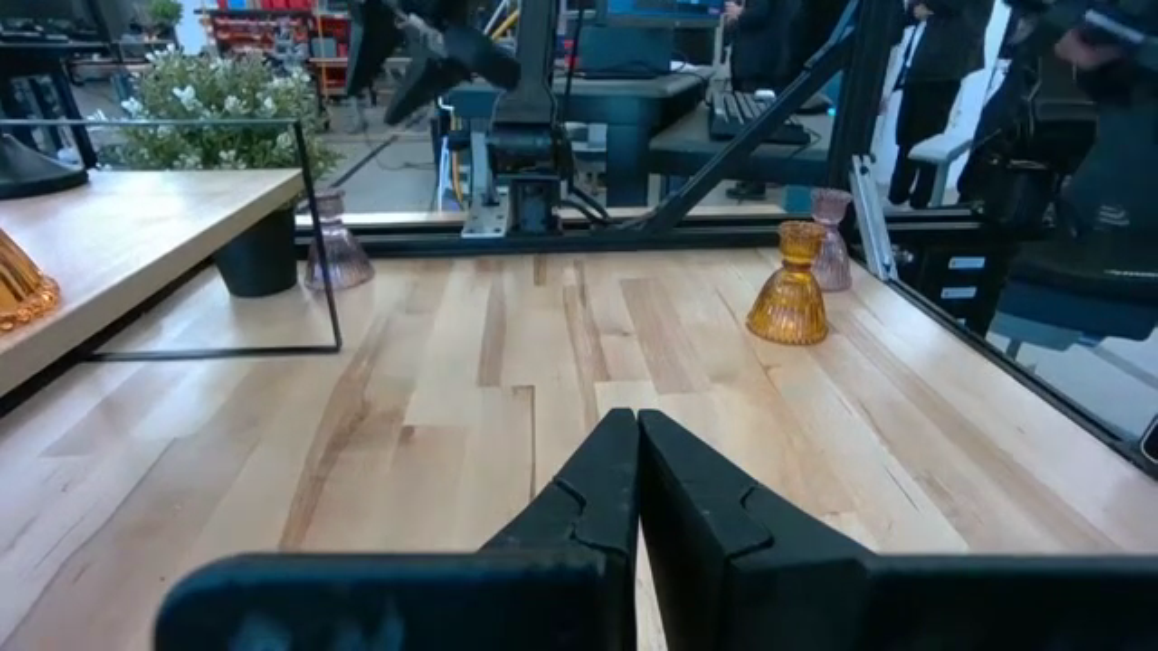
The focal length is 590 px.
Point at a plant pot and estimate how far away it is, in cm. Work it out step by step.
Pixel: (256, 261)
Edge pixels: (223, 279), (294, 243)
Apparent size = √((294 - 223)² + (279 - 243)²) = 80 px
Physical size ≈ 7.5 cm
Distance from the camera = focal length · physical size / apparent size = 590 · 7.5 / 80 = 55.3 cm
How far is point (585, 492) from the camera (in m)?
0.072
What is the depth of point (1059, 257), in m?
1.280
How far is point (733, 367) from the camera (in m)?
0.456
